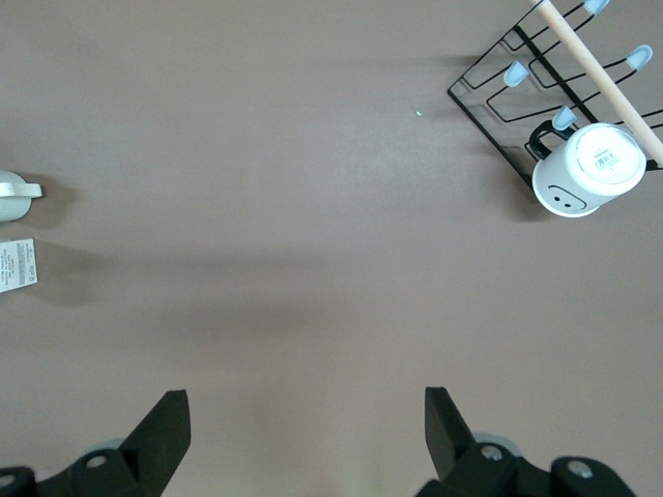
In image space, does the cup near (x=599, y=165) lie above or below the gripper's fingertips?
above
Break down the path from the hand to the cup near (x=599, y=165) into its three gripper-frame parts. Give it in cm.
31 cm right, 12 cm up and 29 cm forward
